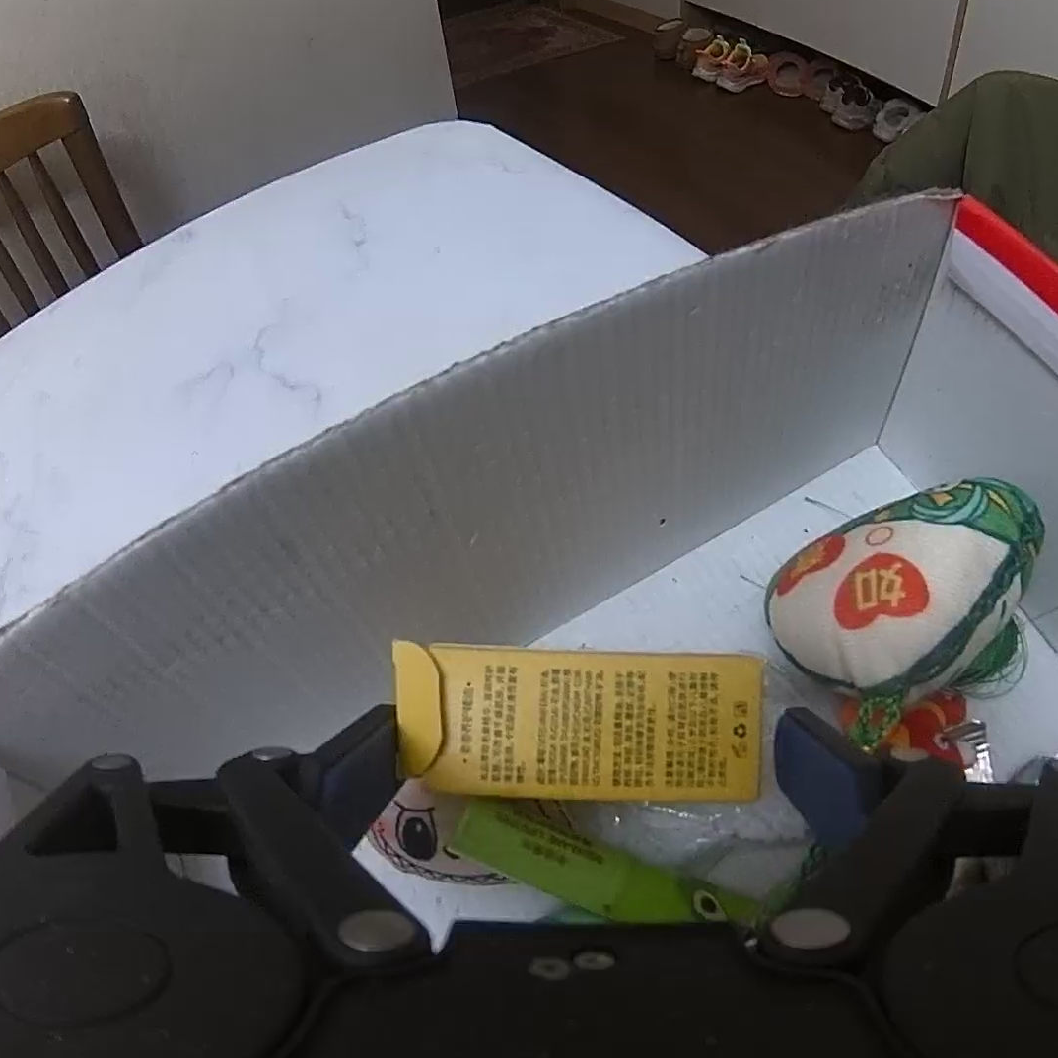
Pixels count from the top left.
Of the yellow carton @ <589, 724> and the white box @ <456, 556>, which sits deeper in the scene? the white box
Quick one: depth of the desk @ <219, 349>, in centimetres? 29.4 centimetres
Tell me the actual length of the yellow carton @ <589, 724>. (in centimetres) 7.2 centimetres
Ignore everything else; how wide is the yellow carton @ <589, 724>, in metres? 0.029 metres
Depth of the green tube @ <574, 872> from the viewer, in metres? 0.152 metres
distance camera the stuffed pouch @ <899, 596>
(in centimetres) 15.4 centimetres
